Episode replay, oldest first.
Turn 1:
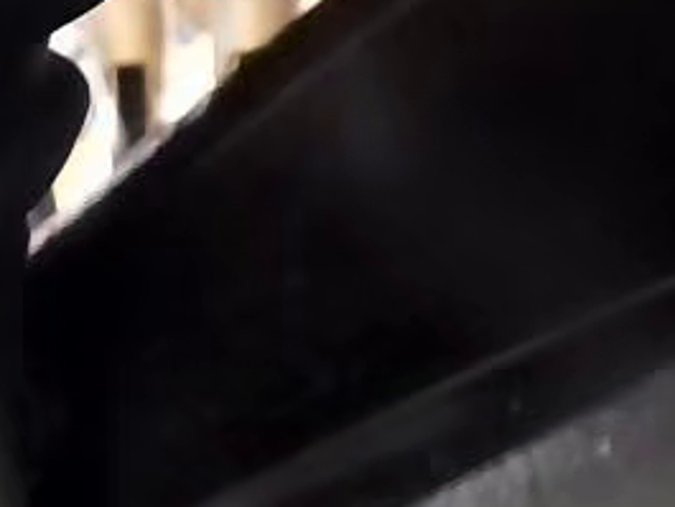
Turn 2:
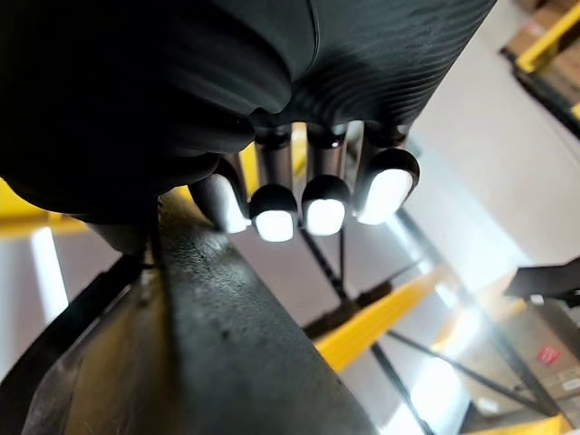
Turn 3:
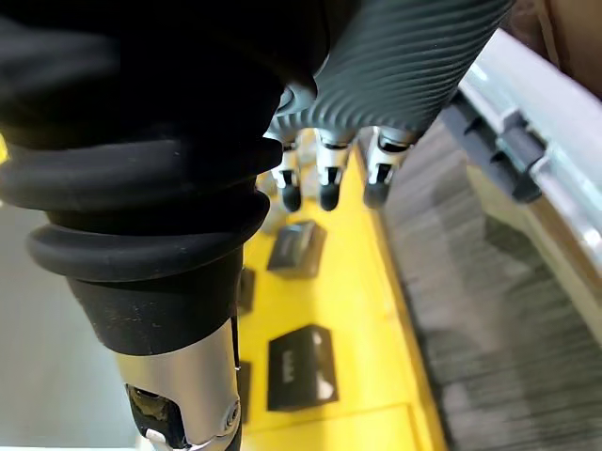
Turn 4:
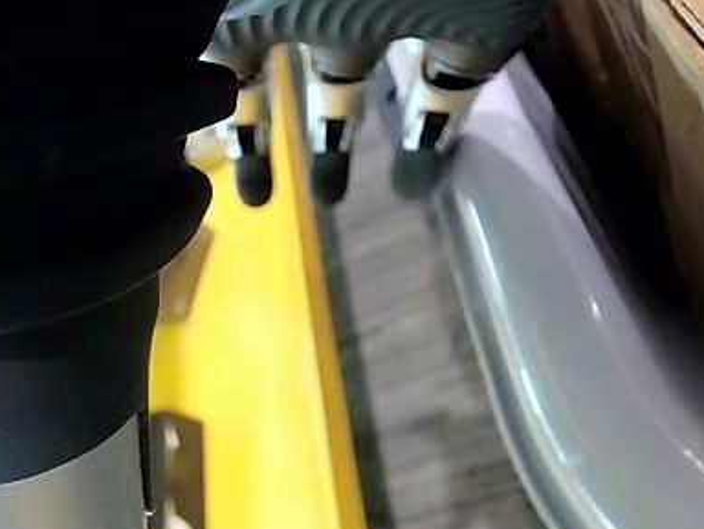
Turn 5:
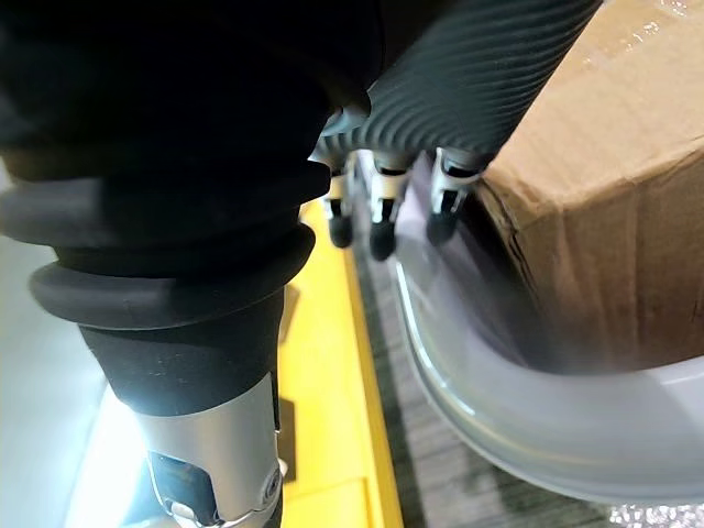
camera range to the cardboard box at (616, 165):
11.7 centimetres
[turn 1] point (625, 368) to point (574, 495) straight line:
6.0 centimetres
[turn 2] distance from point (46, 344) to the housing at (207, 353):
8.2 centimetres
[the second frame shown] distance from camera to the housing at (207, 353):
6.7 centimetres
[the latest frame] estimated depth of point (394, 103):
8.0 centimetres
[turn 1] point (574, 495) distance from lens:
9.0 centimetres
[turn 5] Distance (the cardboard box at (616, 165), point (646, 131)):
1.6 centimetres
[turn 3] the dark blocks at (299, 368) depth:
46.4 centimetres
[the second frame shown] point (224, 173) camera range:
9.8 centimetres
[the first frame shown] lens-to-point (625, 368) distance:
14.6 centimetres
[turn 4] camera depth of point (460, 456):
63.3 centimetres
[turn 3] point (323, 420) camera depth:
45.4 centimetres
